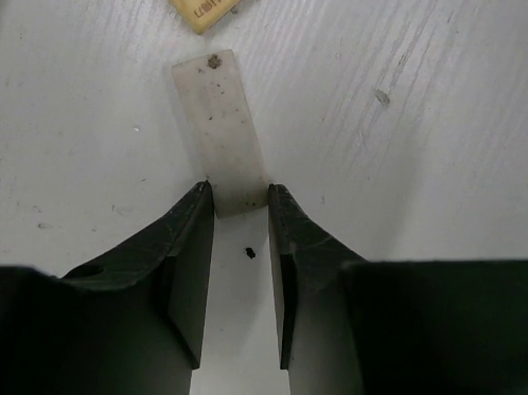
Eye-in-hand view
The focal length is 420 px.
> Measure the width of the white oblong block at (208, 82) from the image. In inches, please.
0.8
> How long is it, the white oblong block at (208, 82), in inches?
2.3
